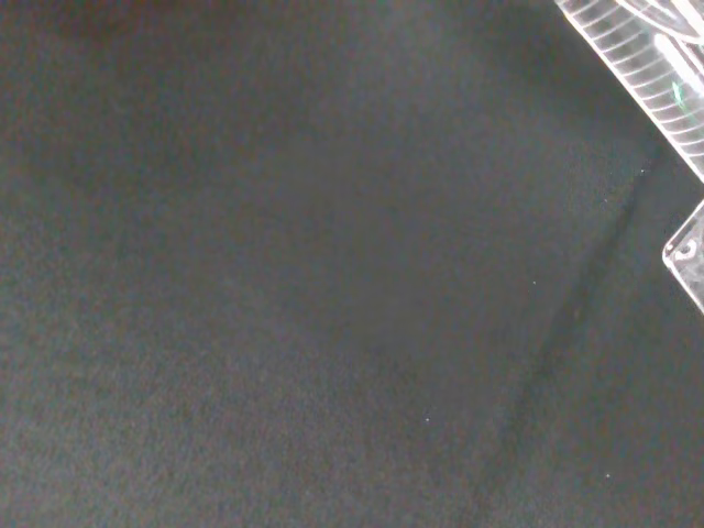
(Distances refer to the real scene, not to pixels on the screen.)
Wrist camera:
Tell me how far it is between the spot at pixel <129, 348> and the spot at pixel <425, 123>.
5.4 in
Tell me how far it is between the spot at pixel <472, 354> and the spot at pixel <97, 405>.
5.3 in
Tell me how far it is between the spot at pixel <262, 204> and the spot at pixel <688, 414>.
7.1 in
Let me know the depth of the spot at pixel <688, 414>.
10.2 in
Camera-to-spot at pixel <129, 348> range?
9.3 in
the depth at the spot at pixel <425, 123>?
10.1 in
